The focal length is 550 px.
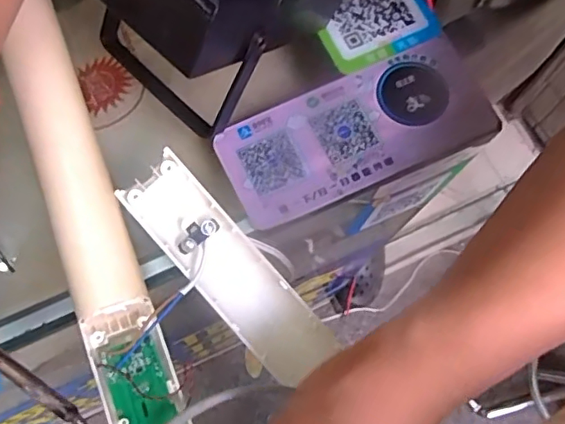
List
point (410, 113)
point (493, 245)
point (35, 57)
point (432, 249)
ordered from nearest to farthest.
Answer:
point (493, 245), point (35, 57), point (410, 113), point (432, 249)

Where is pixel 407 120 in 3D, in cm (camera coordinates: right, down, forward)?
(9.0, -6.7, 41.8)

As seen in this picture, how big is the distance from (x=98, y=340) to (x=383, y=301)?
1.115m

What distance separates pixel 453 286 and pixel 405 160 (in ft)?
0.458

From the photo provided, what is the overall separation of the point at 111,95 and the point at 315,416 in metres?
0.333

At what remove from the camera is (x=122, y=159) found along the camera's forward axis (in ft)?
1.482

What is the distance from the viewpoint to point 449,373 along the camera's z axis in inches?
10.75

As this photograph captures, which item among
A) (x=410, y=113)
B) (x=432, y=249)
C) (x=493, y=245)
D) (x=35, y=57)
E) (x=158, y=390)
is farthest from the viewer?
(x=432, y=249)

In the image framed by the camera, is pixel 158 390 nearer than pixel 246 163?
Yes

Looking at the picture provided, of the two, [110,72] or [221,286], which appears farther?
[110,72]

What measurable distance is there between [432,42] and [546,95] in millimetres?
1032

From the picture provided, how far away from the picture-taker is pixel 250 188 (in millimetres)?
392

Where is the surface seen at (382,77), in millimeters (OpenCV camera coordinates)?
(73, -100, 428)

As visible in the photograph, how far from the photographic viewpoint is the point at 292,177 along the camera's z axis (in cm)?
39.8

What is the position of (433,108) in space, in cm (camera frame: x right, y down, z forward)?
(11.0, -7.5, 42.2)

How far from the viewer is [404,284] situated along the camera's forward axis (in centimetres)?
144.4

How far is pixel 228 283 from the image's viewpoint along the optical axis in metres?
0.353

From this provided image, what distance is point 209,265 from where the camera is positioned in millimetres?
355

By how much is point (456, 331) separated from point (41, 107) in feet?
0.953

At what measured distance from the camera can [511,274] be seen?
0.277 metres

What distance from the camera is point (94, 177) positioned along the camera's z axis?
356 mm

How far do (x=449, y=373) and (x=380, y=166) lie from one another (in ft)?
0.570

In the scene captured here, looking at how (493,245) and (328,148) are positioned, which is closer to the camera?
(493,245)
